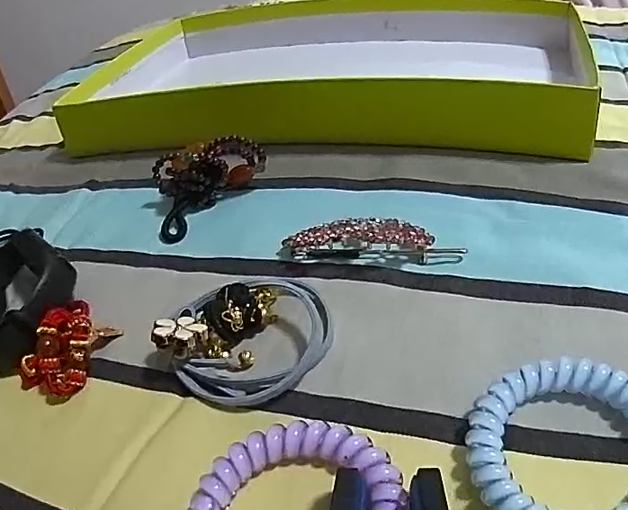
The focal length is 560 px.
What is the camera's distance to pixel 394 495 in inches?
4.46

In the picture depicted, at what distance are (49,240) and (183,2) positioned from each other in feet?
3.884

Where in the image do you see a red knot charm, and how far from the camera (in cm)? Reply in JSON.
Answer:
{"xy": [58, 348], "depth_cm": 16.5}

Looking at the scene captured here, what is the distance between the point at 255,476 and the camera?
12.9 centimetres

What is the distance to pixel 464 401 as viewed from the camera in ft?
0.441

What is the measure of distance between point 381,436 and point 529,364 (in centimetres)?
4.3

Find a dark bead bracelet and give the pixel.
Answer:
(207,168)

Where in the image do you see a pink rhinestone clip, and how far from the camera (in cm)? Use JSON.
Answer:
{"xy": [360, 240], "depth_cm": 18.6}

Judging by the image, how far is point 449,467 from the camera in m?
0.121

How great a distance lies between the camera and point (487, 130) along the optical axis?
21.6 centimetres

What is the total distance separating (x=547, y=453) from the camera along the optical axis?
0.386ft

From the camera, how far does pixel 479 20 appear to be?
0.322 metres

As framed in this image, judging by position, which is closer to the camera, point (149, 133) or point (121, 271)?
point (121, 271)

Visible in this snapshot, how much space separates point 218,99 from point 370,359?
0.151 meters

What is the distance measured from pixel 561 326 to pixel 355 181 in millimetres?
105

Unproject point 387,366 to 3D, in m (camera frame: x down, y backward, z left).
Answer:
(0.030, -0.148, -0.020)

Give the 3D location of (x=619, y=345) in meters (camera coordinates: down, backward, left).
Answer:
(0.023, -0.137, -0.085)

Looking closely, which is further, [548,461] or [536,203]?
[536,203]

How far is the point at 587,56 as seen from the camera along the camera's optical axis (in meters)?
0.226

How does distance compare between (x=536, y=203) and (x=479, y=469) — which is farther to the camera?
(x=536, y=203)

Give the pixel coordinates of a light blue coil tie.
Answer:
(576,456)

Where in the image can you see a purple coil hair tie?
[288, 456]
